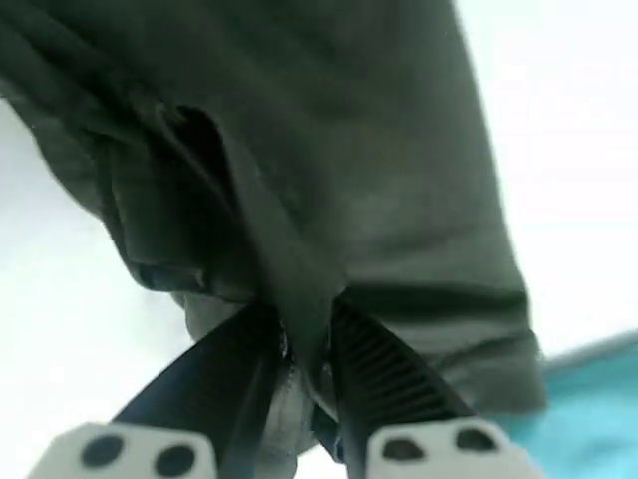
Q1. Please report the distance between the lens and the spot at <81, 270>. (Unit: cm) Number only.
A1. 14.9

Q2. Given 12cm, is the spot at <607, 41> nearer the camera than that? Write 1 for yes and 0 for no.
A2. 0

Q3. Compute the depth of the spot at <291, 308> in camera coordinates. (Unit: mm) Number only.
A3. 135

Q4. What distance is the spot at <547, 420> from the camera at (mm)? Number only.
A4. 178

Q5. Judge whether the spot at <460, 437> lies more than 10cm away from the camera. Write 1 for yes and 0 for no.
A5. 0

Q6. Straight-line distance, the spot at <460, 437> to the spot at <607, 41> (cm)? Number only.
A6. 14.7

